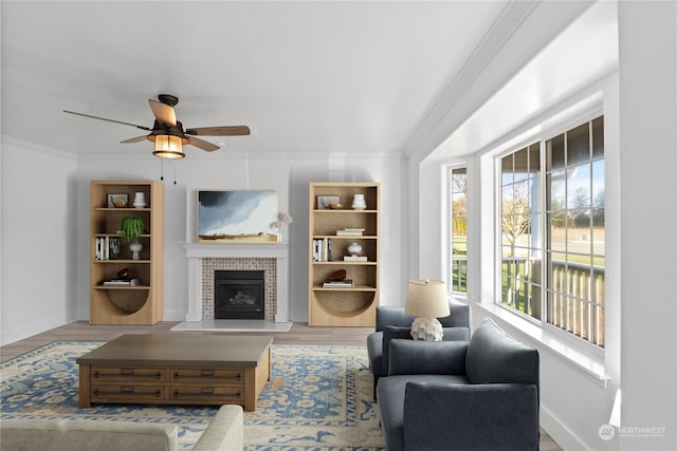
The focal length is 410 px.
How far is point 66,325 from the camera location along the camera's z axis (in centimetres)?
566

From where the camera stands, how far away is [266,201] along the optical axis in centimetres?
591

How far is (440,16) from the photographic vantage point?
211 cm

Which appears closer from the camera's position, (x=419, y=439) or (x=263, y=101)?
(x=419, y=439)

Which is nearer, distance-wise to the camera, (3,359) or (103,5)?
(103,5)

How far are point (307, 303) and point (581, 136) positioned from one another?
14.0 ft

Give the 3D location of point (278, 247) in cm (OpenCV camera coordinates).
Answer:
(-86, 32, 582)

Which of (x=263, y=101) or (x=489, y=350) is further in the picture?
(x=263, y=101)

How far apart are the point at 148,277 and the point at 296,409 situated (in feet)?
13.0

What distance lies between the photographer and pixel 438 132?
390 centimetres

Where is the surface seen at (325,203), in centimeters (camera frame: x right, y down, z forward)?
(-19, -32, 588)

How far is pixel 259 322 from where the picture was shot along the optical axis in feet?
19.1

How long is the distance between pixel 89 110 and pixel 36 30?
1.60m

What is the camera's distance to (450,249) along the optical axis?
508cm

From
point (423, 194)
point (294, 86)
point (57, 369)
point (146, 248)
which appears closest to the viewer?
point (294, 86)

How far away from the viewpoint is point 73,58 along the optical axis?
8.64 feet

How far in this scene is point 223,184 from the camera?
6.02m

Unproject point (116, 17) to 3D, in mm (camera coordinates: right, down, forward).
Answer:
(-1158, -1089, 2123)

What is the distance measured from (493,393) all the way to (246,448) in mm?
1556

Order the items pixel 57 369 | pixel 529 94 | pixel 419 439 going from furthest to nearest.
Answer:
pixel 57 369 → pixel 529 94 → pixel 419 439

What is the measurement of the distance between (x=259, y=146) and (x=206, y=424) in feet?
11.9

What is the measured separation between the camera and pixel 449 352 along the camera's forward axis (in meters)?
2.65

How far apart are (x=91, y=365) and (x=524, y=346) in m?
3.00
